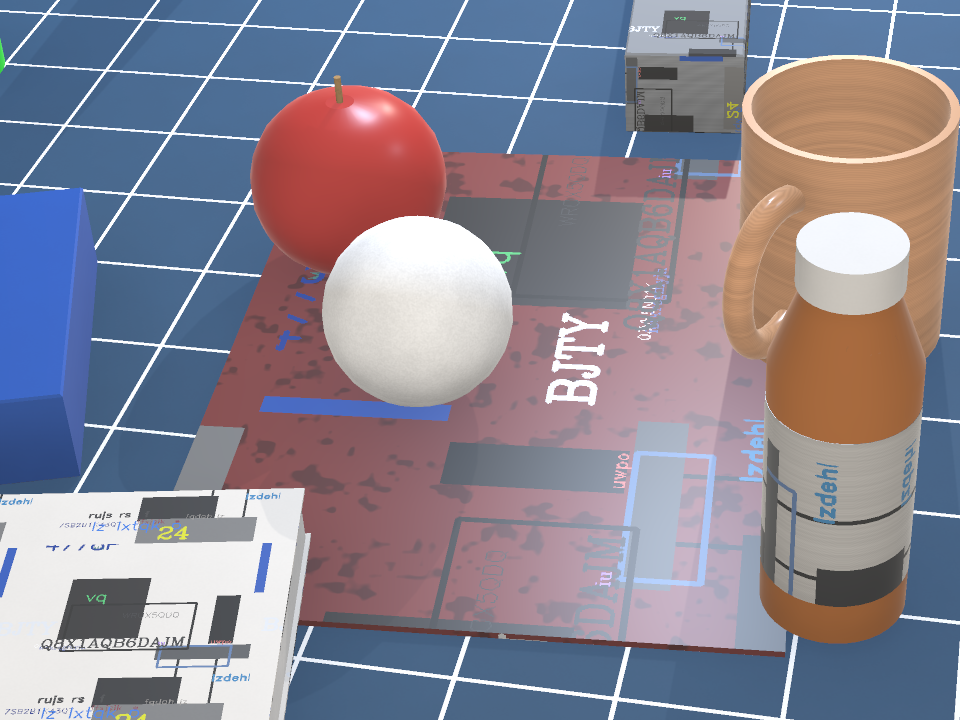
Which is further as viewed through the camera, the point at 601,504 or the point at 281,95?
the point at 281,95

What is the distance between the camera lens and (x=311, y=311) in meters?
0.771

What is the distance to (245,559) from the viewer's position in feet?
2.080

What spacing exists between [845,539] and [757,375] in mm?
138

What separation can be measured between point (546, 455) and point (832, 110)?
6.29 inches

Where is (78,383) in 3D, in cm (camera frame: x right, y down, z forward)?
(-13.8, 0.8, 72.3)

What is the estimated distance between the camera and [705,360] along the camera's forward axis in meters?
0.734

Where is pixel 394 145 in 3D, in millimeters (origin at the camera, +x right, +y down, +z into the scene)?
(-31, -77, 750)

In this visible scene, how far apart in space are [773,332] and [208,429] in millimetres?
195

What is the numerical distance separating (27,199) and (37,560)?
19.1 centimetres

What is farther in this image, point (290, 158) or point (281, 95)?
point (281, 95)

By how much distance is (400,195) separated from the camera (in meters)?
0.751

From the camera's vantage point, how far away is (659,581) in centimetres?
64.5

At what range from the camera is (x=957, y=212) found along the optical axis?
0.803m

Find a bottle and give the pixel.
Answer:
[841, 435]

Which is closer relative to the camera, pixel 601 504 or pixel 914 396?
pixel 914 396

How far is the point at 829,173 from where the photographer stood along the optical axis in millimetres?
670

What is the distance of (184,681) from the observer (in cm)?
59.4
